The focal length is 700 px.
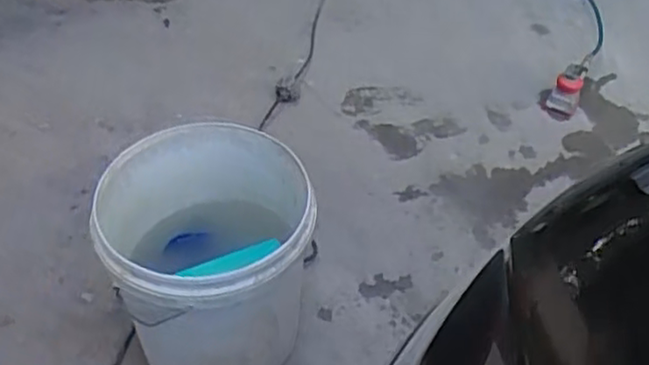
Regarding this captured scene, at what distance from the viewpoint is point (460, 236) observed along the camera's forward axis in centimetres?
153.6

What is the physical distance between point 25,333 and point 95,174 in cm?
39.0

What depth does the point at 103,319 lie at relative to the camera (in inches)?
52.33

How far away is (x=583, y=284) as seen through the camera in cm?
72.6

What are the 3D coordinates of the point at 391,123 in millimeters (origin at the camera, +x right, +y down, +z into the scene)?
(177, -153, 1807)

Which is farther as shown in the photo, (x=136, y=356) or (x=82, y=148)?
(x=82, y=148)

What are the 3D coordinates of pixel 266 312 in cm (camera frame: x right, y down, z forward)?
(-8.9, 20.2, 110.1)

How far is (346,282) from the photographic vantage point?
1.43 meters

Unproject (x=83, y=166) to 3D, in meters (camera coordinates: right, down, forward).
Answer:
(-0.527, -0.035, 1.592)

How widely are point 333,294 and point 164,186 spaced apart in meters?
0.41

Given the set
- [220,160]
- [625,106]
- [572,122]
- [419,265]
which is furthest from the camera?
[625,106]

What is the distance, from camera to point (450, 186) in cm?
161.7

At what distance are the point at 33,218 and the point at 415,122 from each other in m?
0.92

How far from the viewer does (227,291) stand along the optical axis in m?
0.96

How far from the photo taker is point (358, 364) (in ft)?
4.28

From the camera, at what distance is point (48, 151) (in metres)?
1.62

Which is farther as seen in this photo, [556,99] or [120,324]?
[556,99]

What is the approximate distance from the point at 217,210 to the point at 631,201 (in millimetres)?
743

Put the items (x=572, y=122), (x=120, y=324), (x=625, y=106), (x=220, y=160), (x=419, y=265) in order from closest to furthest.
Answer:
1. (x=220, y=160)
2. (x=120, y=324)
3. (x=419, y=265)
4. (x=572, y=122)
5. (x=625, y=106)

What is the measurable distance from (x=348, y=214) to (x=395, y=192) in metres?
0.12

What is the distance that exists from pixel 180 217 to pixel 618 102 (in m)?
1.41

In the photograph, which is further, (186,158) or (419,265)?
(419,265)

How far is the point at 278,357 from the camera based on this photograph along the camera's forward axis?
1284 millimetres
